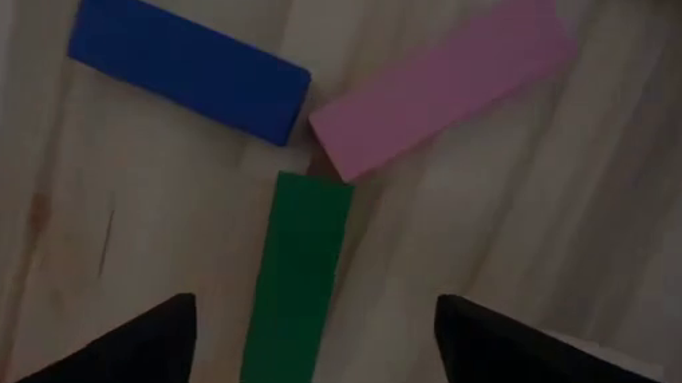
Q1. Which direction along each gripper axis, and how far, to get the fingertips on the blue block near <189, 66>?
A1. The blue block near <189, 66> is 3.8 centimeters to the left, 6.1 centimeters up and 4.6 centimeters forward.

Q2. How far sideways must you move the gripper to be aligned with the pink block near <446, 83>?
A2. Roughly 3.9 centimeters to the right.

Q3. Estimate how far the green block near <298, 285> sits to the left or right of the gripper tips.
A3. Close to 0.5 centimeters to the left.

Q4. In the wrist-mounted camera's frame, is an up or a down shift needed to point at the pink block near <446, 83>?
A4. Should be up.

Q5. What forward advance puts the fingertips level with the green block near <298, 285>?
A5. Close to 3.0 centimeters.

Q6. Forward gap along the gripper's axis between gripper tips and the pink block near <446, 83>?
A6. Around 4.0 centimeters to go.

